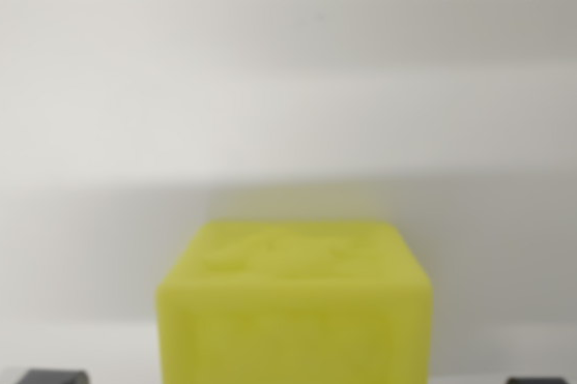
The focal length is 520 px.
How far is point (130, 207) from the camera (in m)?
0.15
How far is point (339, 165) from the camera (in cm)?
14.0
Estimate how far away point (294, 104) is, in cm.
13.6
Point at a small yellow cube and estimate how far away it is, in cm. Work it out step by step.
Position in the image: (296, 323)
Edges: (162, 359), (427, 359)
Span in the image = 427 − 162 = 265 px
Actual span ≈ 5.4 cm
Distance = focal length × actual span ÷ span in the image = 520 × 5.4 ÷ 265 = 10.6 cm
